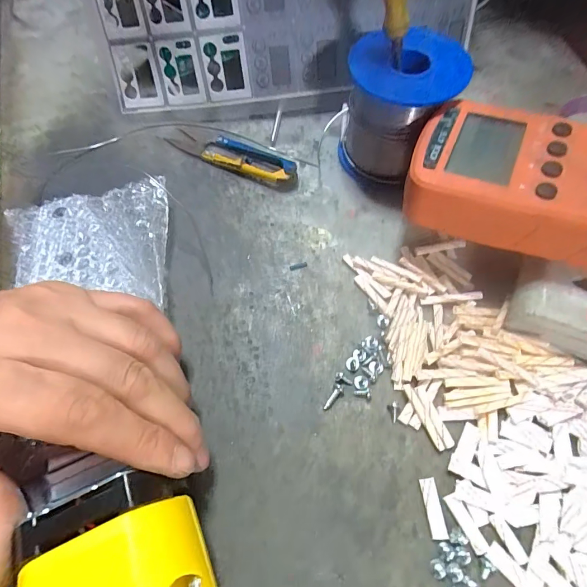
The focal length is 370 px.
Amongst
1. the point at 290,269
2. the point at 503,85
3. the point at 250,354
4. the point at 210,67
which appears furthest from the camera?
the point at 503,85

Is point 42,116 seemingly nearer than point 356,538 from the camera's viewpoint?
No

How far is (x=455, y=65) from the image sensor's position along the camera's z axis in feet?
0.679

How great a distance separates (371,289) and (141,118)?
0.684 ft

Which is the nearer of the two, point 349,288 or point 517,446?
point 517,446

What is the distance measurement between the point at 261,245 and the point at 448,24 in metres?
0.208

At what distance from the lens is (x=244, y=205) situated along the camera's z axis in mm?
240

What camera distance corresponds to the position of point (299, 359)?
0.195 metres

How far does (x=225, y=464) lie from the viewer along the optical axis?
17.1 cm

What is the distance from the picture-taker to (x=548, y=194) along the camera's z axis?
6.47 inches

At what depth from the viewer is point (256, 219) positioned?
0.235m

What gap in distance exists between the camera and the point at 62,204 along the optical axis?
22.5 centimetres

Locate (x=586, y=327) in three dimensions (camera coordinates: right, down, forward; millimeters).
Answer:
(135, 16, 172)

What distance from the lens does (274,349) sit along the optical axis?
0.198 metres

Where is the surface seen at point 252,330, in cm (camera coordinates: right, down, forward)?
(-2.2, 2.0, 20.2)

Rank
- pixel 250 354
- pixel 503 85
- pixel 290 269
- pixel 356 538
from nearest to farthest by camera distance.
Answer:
pixel 356 538 < pixel 250 354 < pixel 290 269 < pixel 503 85

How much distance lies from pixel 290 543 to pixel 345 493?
0.031 m

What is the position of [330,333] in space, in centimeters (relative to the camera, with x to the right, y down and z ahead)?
(2.0, 2.2, 20.2)

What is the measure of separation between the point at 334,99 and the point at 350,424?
0.226 meters

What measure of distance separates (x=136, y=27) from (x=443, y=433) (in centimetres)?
30.2

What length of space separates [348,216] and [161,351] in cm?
14.0

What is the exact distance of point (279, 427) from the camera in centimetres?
17.9

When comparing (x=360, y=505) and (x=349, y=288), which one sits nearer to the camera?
(x=360, y=505)
